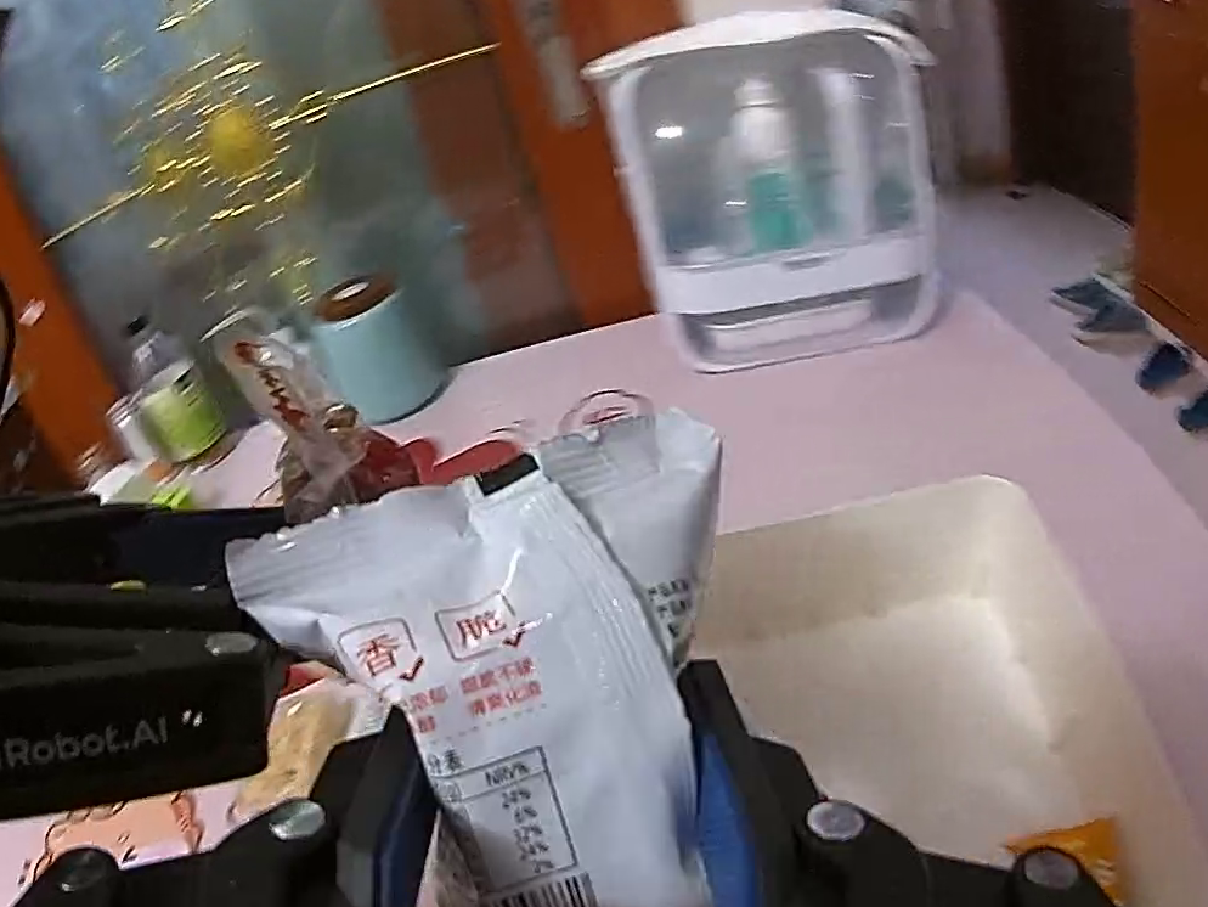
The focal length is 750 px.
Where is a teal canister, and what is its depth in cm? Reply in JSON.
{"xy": [374, 353], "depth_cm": 72.0}
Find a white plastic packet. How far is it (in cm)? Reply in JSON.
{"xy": [496, 621], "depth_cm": 10.1}
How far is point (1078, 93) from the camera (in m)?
2.11
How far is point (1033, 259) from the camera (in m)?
2.10
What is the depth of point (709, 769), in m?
0.09
